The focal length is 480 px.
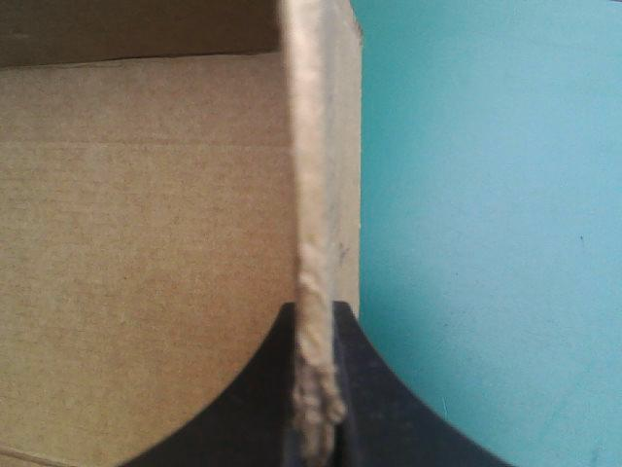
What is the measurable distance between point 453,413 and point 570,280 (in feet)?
0.418

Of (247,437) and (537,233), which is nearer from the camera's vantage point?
(247,437)

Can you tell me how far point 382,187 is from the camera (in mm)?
412

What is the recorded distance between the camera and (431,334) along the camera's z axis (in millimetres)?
362

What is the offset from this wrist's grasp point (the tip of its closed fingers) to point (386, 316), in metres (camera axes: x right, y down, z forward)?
(0.058, 0.050, 0.253)

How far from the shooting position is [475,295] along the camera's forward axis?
0.363 m

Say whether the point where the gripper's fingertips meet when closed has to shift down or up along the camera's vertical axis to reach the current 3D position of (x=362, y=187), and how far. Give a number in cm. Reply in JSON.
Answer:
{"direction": "up", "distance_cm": 5.3}

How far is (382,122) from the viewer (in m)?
0.433

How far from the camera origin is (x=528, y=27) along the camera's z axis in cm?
42.6

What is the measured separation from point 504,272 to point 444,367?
84 millimetres

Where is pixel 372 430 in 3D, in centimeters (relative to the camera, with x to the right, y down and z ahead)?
(0.9, 3.1, 6.8)

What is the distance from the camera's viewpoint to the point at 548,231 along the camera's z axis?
0.364 m

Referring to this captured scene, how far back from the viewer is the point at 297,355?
92 mm

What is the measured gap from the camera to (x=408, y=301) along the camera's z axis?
37.5 cm

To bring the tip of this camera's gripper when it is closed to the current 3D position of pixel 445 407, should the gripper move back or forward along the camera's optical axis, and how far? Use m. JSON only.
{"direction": "forward", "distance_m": 0.221}

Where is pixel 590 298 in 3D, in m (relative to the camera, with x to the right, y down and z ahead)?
(0.198, 0.062, 0.342)

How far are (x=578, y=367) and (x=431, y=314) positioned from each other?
0.102m

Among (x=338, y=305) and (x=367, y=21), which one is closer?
(x=338, y=305)

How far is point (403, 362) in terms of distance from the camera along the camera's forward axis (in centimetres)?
36.1

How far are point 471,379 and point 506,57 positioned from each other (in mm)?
271

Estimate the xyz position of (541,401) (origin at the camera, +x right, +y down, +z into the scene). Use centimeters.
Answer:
(15.7, 12.9, 32.8)

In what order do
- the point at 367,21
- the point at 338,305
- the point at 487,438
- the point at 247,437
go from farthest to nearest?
1. the point at 367,21
2. the point at 487,438
3. the point at 338,305
4. the point at 247,437

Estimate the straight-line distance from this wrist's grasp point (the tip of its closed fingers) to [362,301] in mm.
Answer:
268

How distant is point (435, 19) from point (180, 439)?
1.525 feet

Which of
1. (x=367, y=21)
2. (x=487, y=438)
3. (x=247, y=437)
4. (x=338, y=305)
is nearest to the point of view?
(x=247, y=437)

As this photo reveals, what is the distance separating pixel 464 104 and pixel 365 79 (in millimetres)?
94
